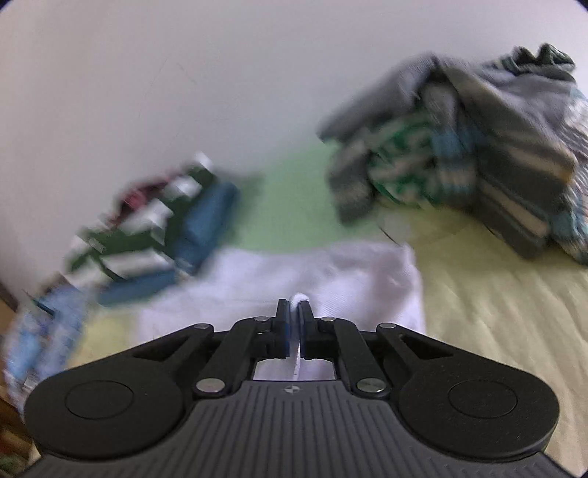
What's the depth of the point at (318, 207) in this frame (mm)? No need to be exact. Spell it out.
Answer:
Three hundred seven millimetres
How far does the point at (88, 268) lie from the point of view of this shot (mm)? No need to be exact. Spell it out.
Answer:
Two hundred eighty-eight millimetres
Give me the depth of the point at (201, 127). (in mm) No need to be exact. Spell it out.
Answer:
Three hundred ninety-three millimetres
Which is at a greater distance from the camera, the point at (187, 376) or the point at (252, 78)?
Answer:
The point at (252, 78)
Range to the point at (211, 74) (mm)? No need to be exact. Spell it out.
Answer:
Three hundred thirty-seven millimetres
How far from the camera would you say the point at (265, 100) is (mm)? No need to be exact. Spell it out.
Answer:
Three hundred sixty-one millimetres
